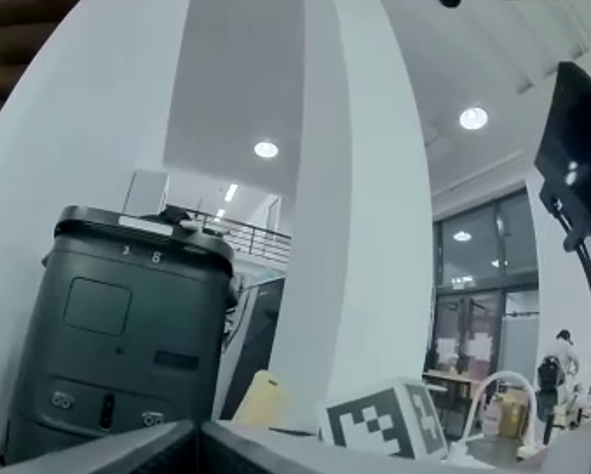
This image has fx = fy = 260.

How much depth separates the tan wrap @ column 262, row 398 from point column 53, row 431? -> 2.7 inches
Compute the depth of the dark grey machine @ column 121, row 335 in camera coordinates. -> 18.8 inches
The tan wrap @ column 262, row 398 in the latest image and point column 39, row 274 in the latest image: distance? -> 35.1 inches
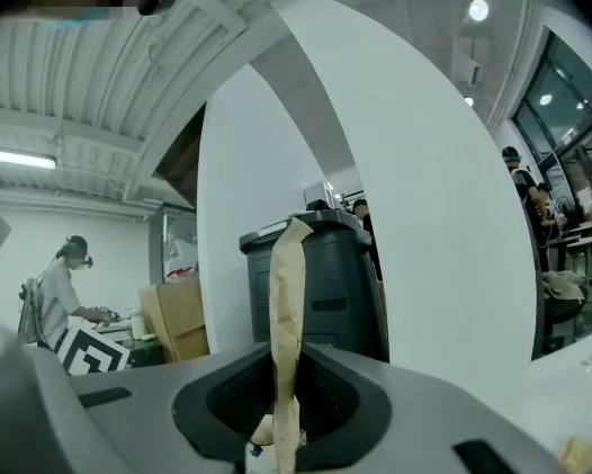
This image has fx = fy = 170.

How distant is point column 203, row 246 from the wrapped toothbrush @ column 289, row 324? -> 33.7 inches
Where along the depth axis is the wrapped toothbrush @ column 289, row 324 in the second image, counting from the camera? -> 3.3 inches
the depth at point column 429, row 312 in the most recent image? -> 6.2 inches
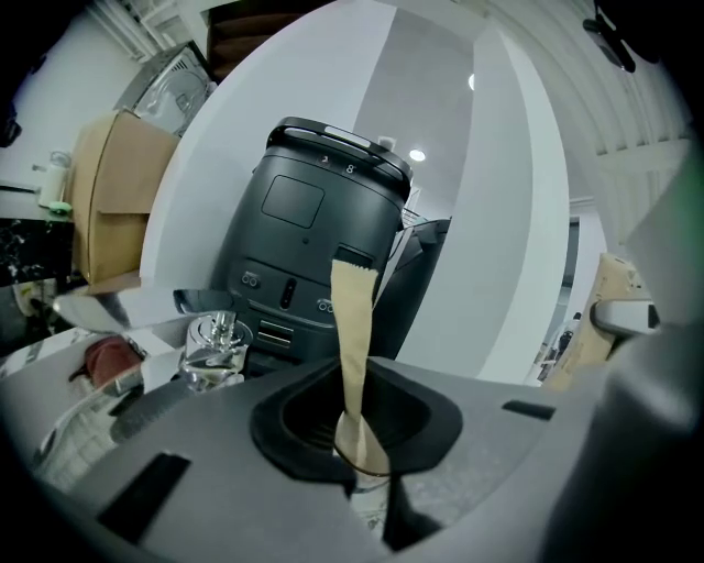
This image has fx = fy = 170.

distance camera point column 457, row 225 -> 14.9 inches
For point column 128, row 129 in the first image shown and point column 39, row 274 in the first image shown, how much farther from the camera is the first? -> 30.7 inches
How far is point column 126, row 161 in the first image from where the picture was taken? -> 58.8 inches
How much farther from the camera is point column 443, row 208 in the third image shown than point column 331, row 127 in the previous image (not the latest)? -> 44.5 inches
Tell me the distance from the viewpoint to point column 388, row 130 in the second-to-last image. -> 8.3 inches
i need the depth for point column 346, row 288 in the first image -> 16.4 inches
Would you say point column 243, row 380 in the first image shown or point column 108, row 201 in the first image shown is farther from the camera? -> Point column 108, row 201 in the first image shown
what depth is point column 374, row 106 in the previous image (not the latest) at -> 8.8 inches
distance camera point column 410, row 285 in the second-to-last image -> 6.9 inches
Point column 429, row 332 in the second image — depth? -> 6.0 inches
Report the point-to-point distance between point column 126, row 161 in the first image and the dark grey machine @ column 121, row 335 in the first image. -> 56.7 inches
